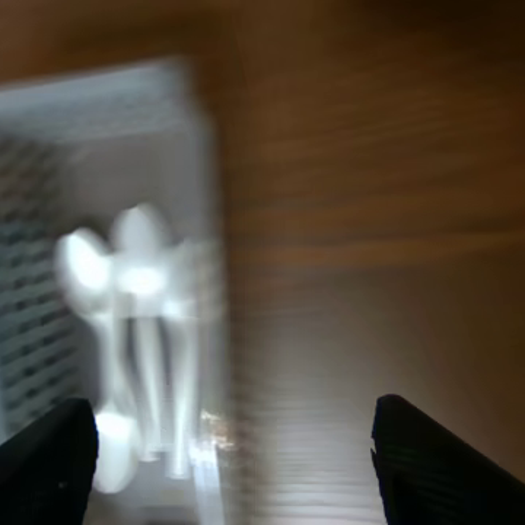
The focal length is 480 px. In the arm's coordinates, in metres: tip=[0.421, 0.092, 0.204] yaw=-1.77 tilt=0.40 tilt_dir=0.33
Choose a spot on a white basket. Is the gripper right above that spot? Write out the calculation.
White basket: pixel (79, 146)
Spot straight below the gripper: (297, 289)
Error right in the picture ≈ -0.148 m
Error up in the picture ≈ 0.092 m
Picture right, in the arm's axes = (cos(yaw), sin(yaw)) = (cos(-1.77), sin(-1.77)) = (-0.198, -0.980)
Picture up, in the arm's axes = (-sin(yaw), cos(yaw)) = (0.980, -0.198)
Move = error right × picture right + error up × picture up = -0.148 × (-0.198, -0.980) + 0.092 × (0.980, -0.198) = (0.119, 0.127) m
Goal = tip + move = (0.421, 0.092) + (0.119, 0.127) = (0.540, 0.219) m
Length of the move = √(0.119² + 0.127²) = 0.174 m
Lined up (within 0.02 m)? 0.174 ≥ 0.02, so no
